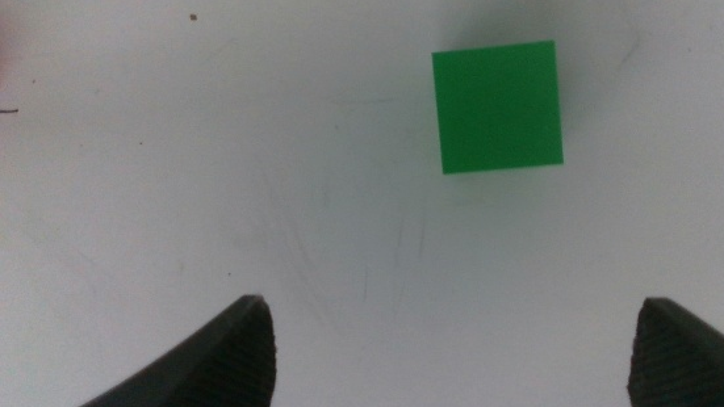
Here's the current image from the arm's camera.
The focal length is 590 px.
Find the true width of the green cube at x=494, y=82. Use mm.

47mm

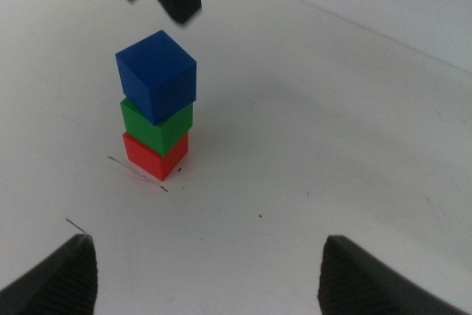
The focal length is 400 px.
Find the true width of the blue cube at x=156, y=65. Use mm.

69mm

